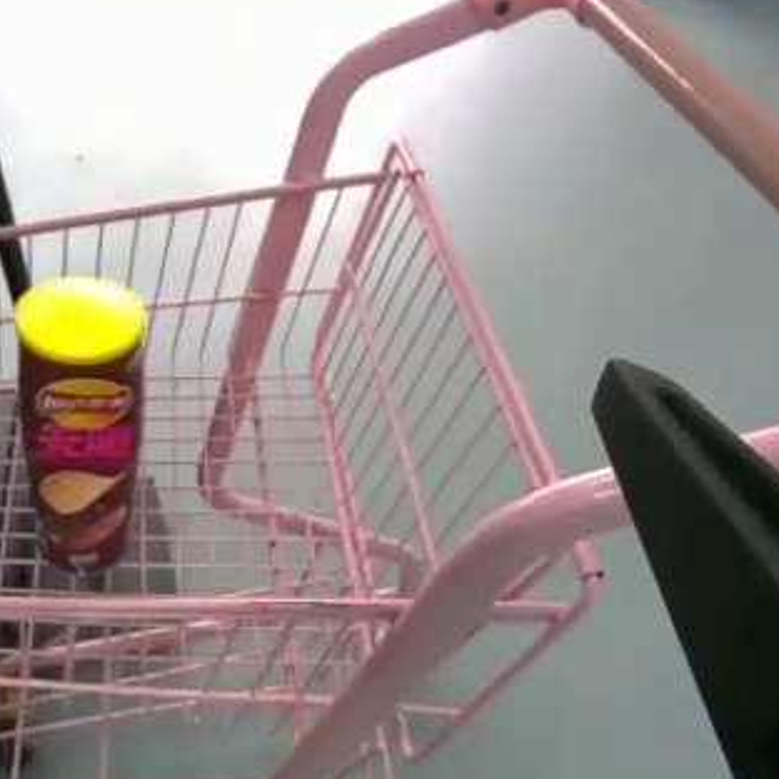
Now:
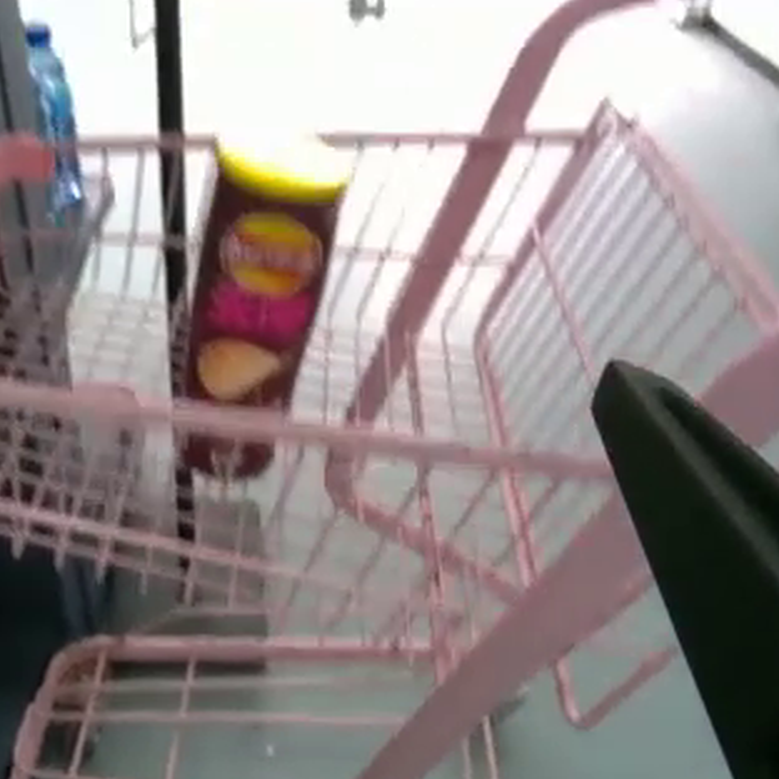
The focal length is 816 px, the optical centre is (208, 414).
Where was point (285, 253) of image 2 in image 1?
[98, 399]
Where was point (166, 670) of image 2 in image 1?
[87, 667]
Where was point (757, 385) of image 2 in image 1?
[478, 571]
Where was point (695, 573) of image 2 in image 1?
on the gripper
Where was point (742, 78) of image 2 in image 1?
out of view
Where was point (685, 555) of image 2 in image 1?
on the gripper
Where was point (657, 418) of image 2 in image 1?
on the gripper
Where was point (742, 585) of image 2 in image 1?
on the gripper
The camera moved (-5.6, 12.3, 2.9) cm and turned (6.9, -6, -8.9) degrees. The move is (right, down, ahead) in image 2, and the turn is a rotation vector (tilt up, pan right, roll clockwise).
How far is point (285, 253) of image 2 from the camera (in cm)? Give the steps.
Same point in image 1: (98, 399)
Lens distortion: small
Corrected for the turn = (98, 399) rotated by (-6.9, 6, 8.9) degrees = (180, 487)
Parallax in y = 487 - 253 = 234 px
Pixels from centre = 487 - 414 = 73 px
Depth = (focal length · move down - pixels from centre · move ahead) / parallax = (816 · 12.3 - 73 · 2.9) / 234 = (10036.8 - 211.7) / 234 = 9825.1 / 234 = 42.0 cm
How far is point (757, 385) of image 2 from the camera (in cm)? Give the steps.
Same point in image 1: (478, 571)
Lens distortion: too large to triangulate
Estimated depth ≈ 26.0 cm
